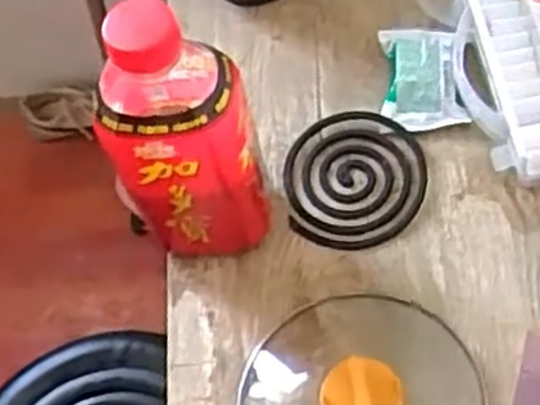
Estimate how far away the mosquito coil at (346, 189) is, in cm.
67.3
